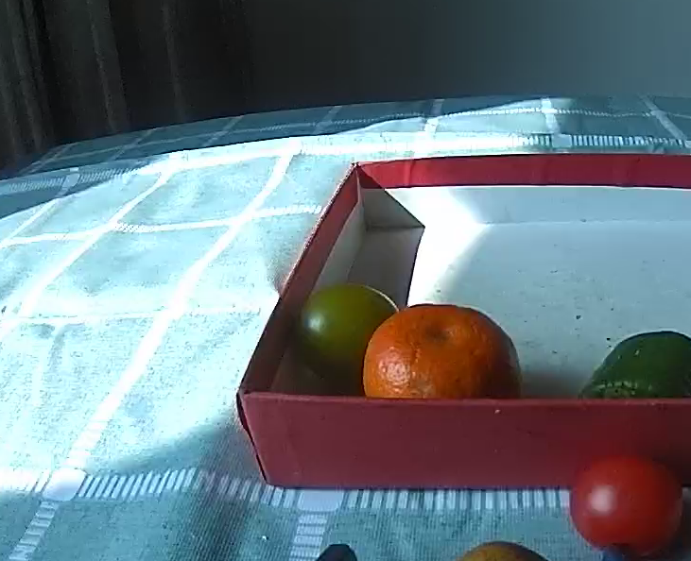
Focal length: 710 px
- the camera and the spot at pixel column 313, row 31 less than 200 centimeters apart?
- Yes
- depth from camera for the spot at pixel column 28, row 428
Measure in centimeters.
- Around 24.0 centimeters
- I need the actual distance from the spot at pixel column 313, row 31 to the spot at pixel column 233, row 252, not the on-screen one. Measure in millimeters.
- Around 991 millimeters
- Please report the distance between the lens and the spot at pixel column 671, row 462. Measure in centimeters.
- Around 16.3 centimeters
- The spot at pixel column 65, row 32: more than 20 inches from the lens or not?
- Yes
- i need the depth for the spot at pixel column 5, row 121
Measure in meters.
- Around 0.813 meters
